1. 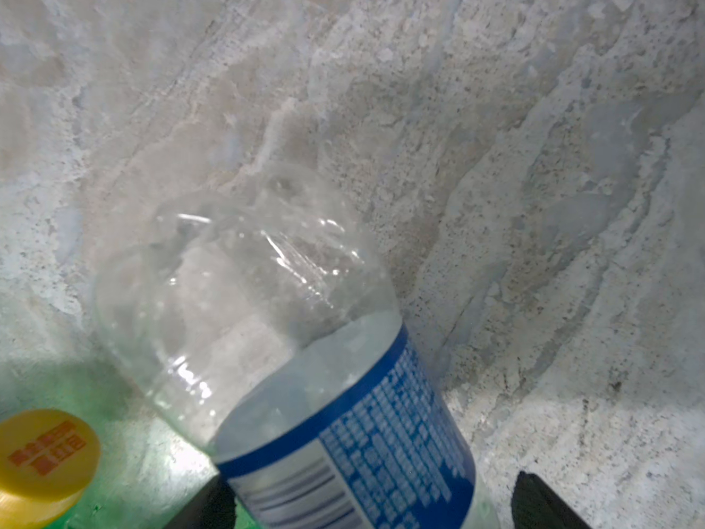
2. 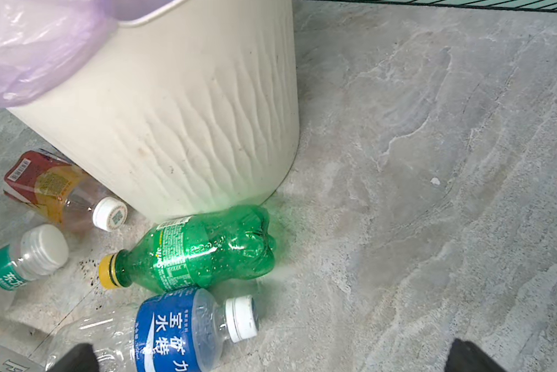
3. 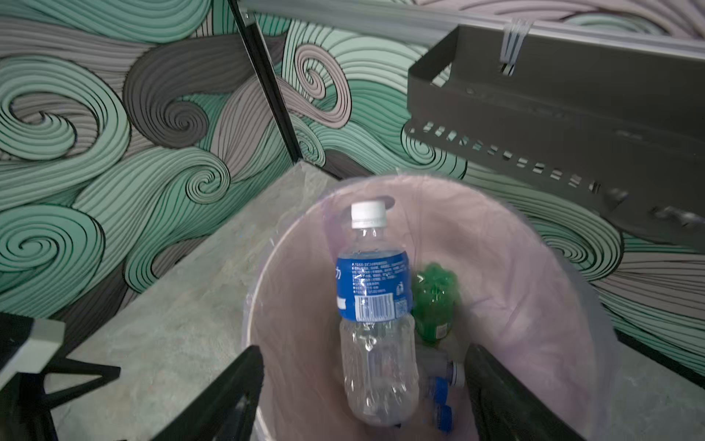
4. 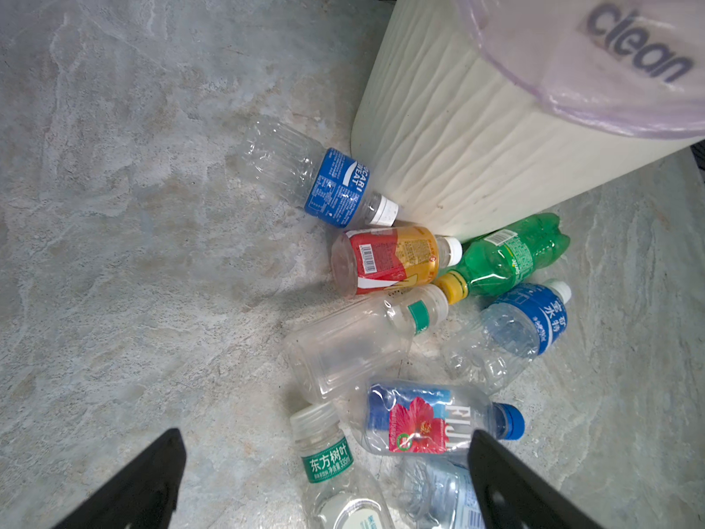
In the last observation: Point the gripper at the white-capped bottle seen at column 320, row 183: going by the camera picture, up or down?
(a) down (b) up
b

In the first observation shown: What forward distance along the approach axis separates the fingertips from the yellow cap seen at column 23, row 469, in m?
0.009 meters.

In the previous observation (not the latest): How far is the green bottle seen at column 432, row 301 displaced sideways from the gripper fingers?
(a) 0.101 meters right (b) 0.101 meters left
a

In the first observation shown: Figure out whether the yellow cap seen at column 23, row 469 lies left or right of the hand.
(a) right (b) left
b

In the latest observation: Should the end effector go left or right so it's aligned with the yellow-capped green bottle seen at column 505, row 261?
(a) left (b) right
b

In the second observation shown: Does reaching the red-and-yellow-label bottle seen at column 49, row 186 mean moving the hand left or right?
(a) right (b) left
b

